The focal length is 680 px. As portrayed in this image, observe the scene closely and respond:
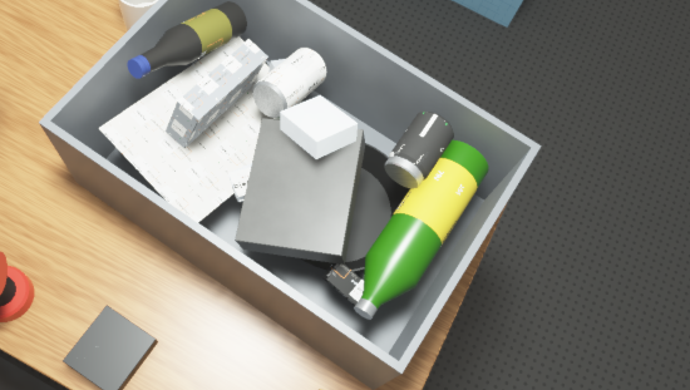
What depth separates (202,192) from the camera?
3.423 ft

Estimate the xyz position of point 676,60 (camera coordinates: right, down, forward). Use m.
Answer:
(1.220, -0.493, 2.536)

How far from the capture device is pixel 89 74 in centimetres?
96.0

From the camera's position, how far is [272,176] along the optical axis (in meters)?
1.012

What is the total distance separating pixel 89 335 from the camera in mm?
1009

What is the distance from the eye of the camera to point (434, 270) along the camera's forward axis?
3.766 feet

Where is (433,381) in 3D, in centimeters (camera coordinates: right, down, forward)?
(26.0, 55.1, 198.9)

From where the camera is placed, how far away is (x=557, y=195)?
226.9 cm

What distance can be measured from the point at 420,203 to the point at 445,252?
17.7 centimetres

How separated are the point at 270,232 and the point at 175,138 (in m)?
0.217

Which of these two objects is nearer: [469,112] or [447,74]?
[469,112]

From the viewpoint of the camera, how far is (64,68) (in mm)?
1202

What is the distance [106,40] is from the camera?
1.233 metres

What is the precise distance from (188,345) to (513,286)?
1328mm

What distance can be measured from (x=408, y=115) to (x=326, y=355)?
41.3 centimetres

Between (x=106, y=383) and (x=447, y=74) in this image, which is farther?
(x=447, y=74)

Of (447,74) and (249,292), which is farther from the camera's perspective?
(447,74)
